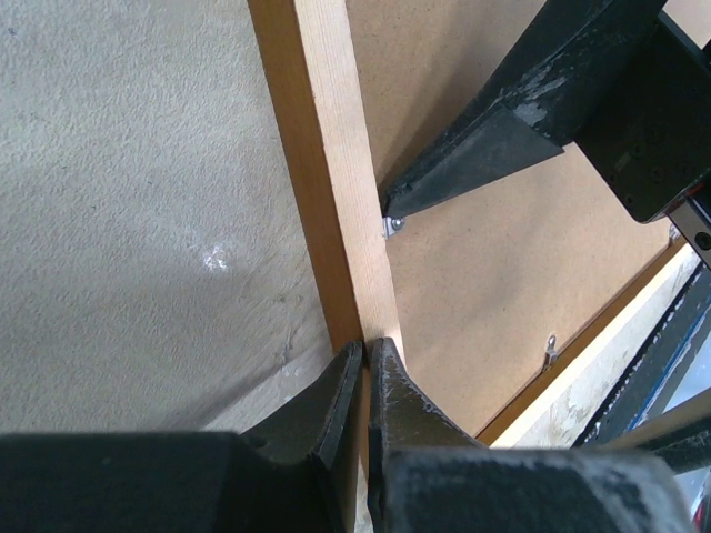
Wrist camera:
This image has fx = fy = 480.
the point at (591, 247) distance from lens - 10.0 inches.
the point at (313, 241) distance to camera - 5.6 inches.
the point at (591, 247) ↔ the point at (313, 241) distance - 7.1 inches.
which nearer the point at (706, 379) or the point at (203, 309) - The point at (203, 309).
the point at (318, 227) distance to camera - 5.4 inches.
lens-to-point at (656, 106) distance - 5.1 inches.
